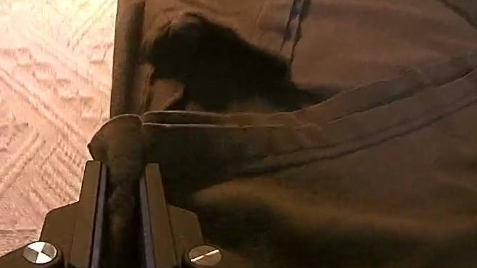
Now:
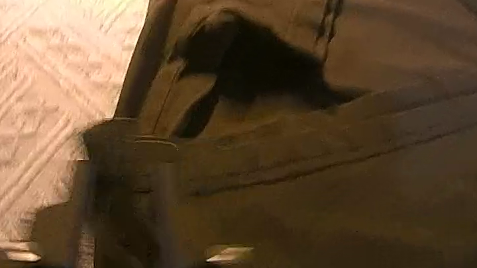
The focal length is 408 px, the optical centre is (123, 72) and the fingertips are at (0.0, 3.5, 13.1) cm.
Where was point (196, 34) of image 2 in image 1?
[161, 38]
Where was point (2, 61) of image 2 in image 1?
out of view
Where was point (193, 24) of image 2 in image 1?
[157, 29]
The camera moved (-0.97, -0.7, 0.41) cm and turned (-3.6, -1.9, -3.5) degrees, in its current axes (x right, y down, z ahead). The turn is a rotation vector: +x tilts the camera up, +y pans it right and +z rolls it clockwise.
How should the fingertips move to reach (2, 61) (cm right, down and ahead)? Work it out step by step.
Same point in image 1: out of view, so can't triangulate
Estimated depth ≈ 20.4 cm
Right of the camera ≈ -6.2 cm
Down from the camera ≈ -0.5 cm
Offset = (right, down, depth) - fingertips = (-6.2, -0.5, 20.4) - (0.0, 3.5, 13.1) = (-6.2, -4.0, 7.3) cm
Between the fingers? no
